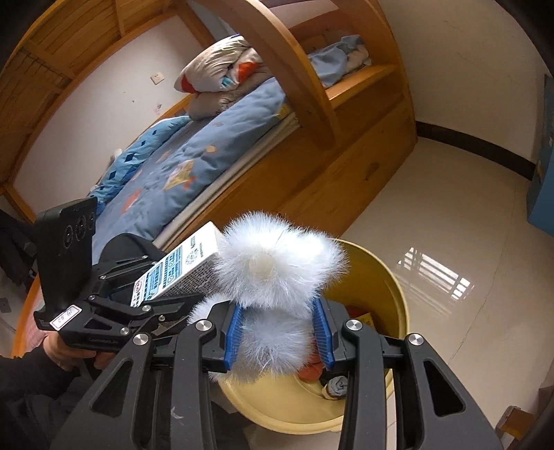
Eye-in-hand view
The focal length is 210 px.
Could you estimate how far the bin at x=377, y=277 is from the camera? -> 259 mm, roughly.
Work out how far the spot at x=335, y=200 is from the camera's viewpoint. -> Around 552 mm.
Check which of the spot at x=382, y=98 and the spot at x=168, y=128 is farther from the camera. -> That would be the spot at x=168, y=128.
What's the camera's distance to the spot at x=249, y=335? -> 97 mm or so.
Give the depth of the spot at x=245, y=303 relative to the camera. -> About 94 mm from the camera.
